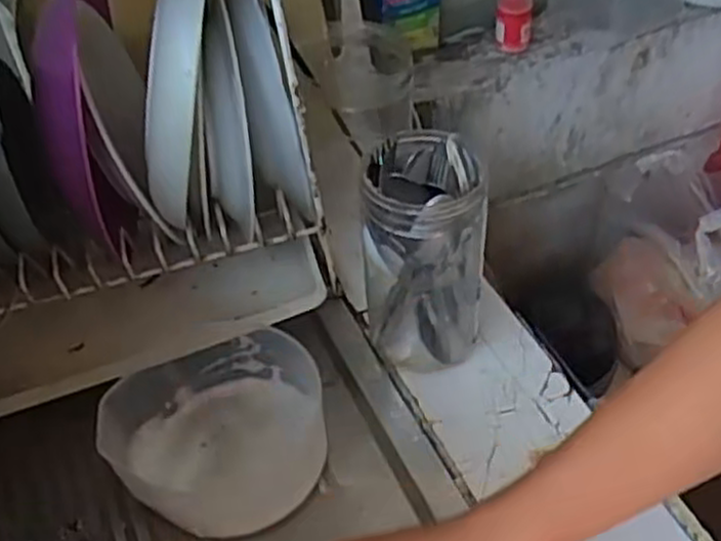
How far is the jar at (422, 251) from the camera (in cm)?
59.1
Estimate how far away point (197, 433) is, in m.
0.547
